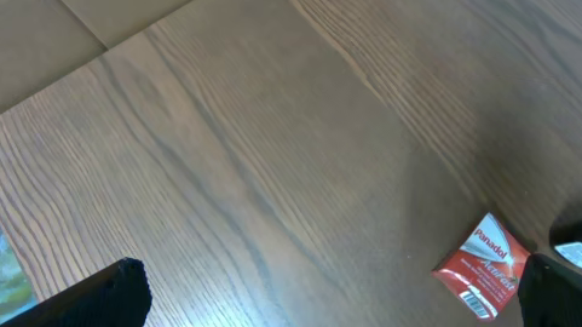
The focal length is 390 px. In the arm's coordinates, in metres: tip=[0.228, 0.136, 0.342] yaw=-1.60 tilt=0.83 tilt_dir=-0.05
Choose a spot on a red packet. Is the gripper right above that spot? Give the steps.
Red packet: at (482, 271)
Where the gripper would land: (313, 289)
Offset right in the picture ≈ 0.171 m
Offset up in the picture ≈ 0.017 m
Picture right, in the arm's axes = (cos(yaw), sin(yaw)) = (cos(-1.60), sin(-1.60)) = (-0.029, -1.000)
Picture up, in the arm's axes = (-sin(yaw), cos(yaw)) = (1.000, -0.029)
Move = offset right × picture right + offset up × picture up = 0.171 × (-0.029, -1.000) + 0.017 × (1.000, -0.029) = (0.012, -0.171) m
Target = tip + move = (0.228, 0.136) + (0.012, -0.171) = (0.240, -0.035) m
Length of the move = √(0.012² + (-0.171)²) = 0.171 m
Lined up (within 0.02 m)? 0.171 ≥ 0.02, so no
